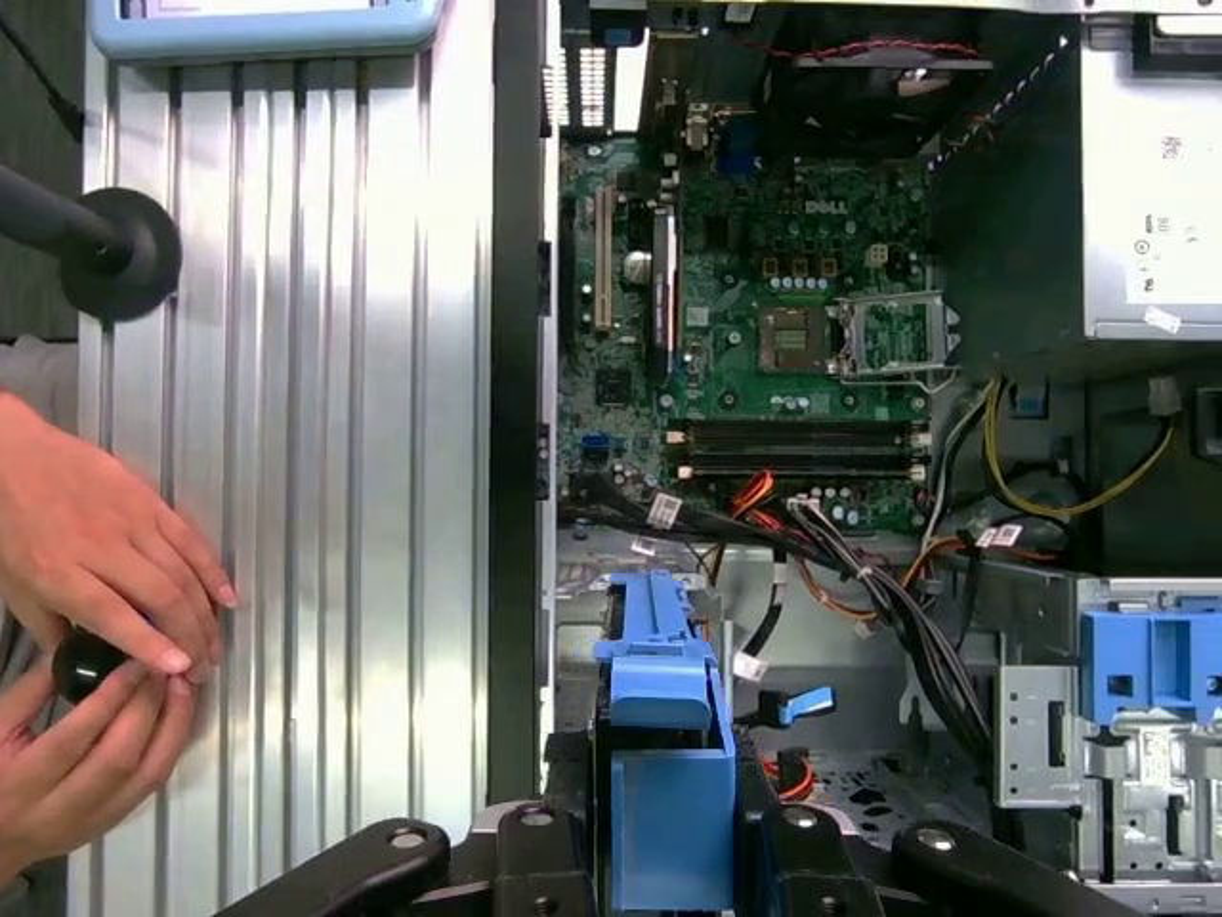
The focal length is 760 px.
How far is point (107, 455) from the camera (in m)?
0.46
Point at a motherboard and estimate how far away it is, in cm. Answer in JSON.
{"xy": [753, 319], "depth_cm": 46.8}
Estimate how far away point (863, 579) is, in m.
0.40
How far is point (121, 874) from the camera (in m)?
0.47
